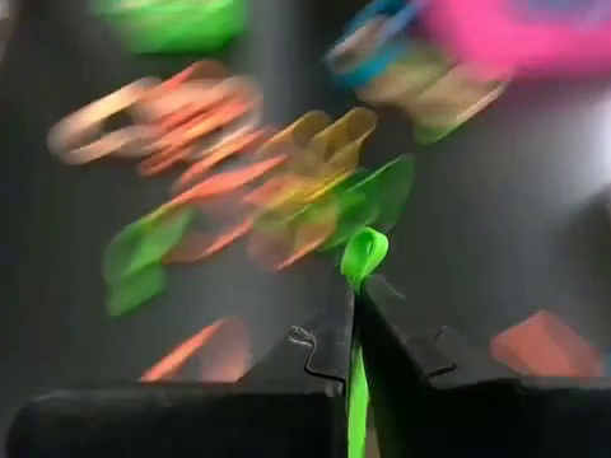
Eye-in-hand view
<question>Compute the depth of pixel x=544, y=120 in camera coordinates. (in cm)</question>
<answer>38.0cm.</answer>
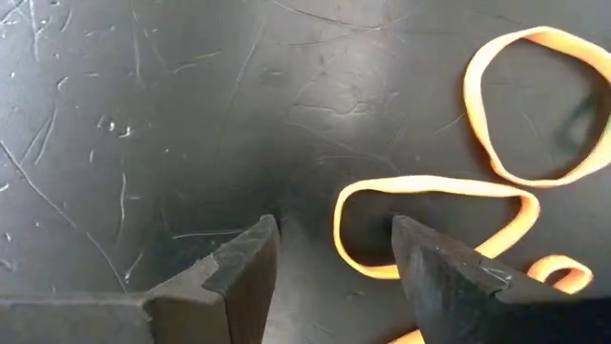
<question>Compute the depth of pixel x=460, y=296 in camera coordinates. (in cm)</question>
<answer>6.6cm.</answer>
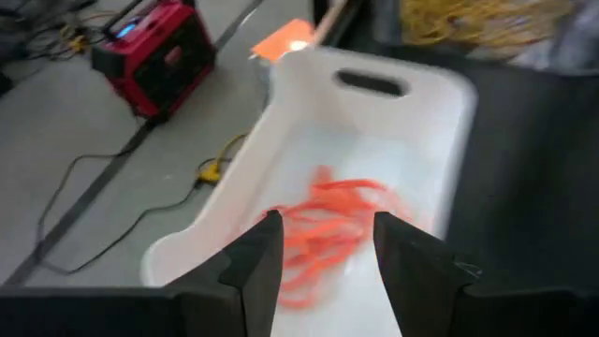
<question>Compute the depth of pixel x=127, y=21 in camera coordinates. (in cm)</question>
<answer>127.3cm.</answer>
